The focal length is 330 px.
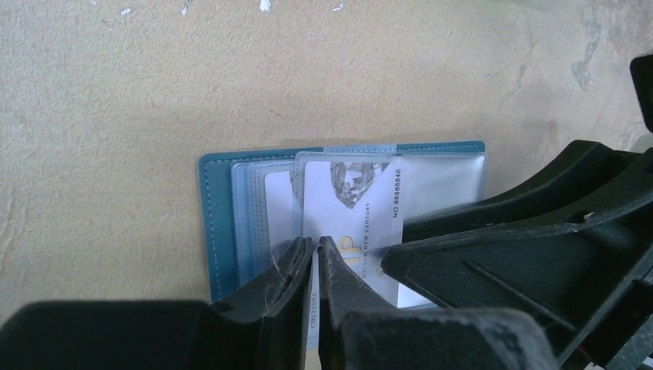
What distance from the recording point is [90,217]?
12.2 cm

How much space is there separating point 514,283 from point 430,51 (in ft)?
0.429

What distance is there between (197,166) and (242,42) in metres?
0.056

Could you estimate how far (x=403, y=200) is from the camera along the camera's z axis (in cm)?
16.5

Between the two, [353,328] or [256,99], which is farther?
[256,99]

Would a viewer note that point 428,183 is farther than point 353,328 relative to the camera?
Yes

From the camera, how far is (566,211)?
0.139m

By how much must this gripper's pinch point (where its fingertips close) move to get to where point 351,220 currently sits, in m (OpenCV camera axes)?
(0.017, -0.010, 0.009)

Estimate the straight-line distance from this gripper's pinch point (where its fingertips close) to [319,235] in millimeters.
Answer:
7

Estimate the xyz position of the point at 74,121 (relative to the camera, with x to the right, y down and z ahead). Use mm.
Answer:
(-91, -24, 116)

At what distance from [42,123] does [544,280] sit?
0.201m

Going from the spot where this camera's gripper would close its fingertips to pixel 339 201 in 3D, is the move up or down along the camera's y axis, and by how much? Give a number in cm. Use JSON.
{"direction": "up", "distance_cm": 1.9}

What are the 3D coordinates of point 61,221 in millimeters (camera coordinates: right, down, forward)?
(-97, 12, 118)

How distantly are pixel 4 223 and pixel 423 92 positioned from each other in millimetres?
194

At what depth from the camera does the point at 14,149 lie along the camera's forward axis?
0.109m

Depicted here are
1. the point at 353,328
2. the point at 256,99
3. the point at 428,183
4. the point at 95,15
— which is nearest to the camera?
the point at 353,328

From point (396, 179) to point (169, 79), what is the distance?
4.24 inches

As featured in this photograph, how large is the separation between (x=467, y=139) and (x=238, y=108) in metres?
0.148

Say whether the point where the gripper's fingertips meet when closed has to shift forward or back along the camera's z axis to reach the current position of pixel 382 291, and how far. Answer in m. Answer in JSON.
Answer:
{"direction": "forward", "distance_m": 0.022}

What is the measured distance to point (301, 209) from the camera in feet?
0.491

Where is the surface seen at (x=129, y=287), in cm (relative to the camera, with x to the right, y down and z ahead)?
(-8.1, 4.0, 13.2)

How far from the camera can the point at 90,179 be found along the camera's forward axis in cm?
12.0

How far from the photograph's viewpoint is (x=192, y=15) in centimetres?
12.9

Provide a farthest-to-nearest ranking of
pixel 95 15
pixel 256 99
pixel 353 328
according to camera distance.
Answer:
pixel 256 99, pixel 95 15, pixel 353 328

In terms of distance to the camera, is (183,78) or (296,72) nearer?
(183,78)

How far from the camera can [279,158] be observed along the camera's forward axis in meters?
0.150

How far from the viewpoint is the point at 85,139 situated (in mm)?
118
